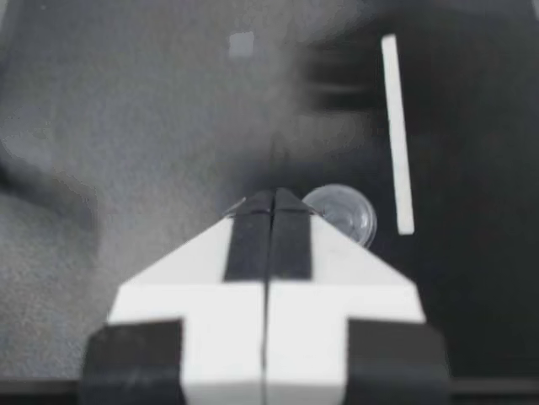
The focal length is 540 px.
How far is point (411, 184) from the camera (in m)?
0.327
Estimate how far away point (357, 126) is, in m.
0.349
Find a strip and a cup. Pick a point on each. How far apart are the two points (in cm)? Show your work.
Strip: pixel (396, 126), depth ≈ 34.2 cm
Cup: pixel (347, 213), depth ≈ 32.6 cm
Difference across the image ≈ 6.5 cm
Depth difference = 34.2 - 32.6 = 1.6 cm
Straight-line distance = sqrt(difference across the image^2 + depth difference^2) = sqrt(6.5^2 + 1.6^2) = 6.7 cm
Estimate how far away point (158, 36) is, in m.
0.414
